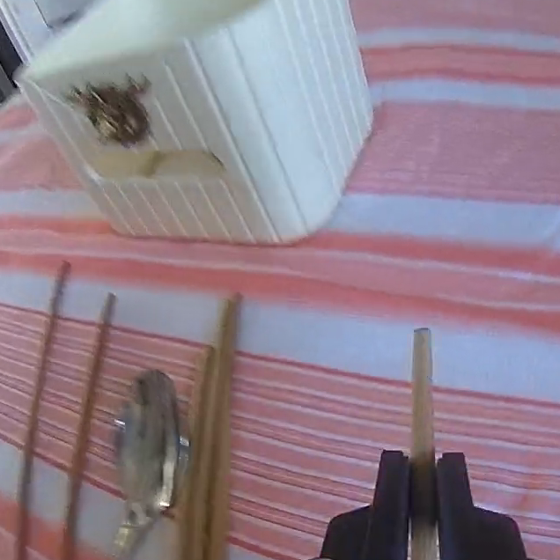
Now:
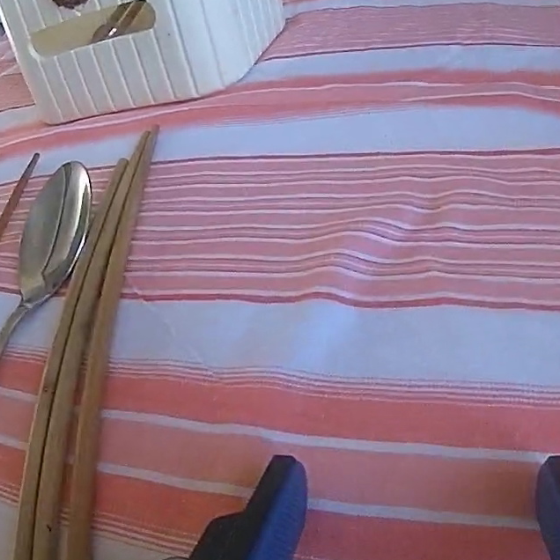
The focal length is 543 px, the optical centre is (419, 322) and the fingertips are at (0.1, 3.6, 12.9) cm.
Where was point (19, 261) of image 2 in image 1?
[118, 459]
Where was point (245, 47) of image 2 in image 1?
[329, 180]
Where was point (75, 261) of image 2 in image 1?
[177, 478]
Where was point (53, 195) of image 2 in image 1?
[143, 416]
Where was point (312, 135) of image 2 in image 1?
[405, 349]
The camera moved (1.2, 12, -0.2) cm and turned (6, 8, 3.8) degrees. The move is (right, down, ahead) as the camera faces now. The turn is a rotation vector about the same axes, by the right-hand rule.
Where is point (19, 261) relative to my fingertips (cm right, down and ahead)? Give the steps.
Match in image 1: (118, 459)
Lens distortion: too large to triangulate
Depth by eye ~ 17.9 cm
Right of the camera ~ -16.6 cm
Down from the camera ~ -2.5 cm
Offset = (right, down, depth) - fingertips = (-16.6, -2.5, 17.9) - (0.1, 3.6, 12.9) = (-16.7, -6.1, 5.0) cm
Would the fingertips close on that exact spot? no
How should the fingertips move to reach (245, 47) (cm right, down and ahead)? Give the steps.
Match in image 1: (329, 180)
Lens distortion: too large to triangulate
Depth by eye ~ 27.2 cm
Right of the camera ~ -10.0 cm
Down from the camera ~ -15.8 cm
Offset = (right, down, depth) - fingertips = (-10.0, -15.8, 27.2) - (0.1, 3.6, 12.9) = (-10.1, -19.4, 14.3) cm
Would the fingertips close on that exact spot? no
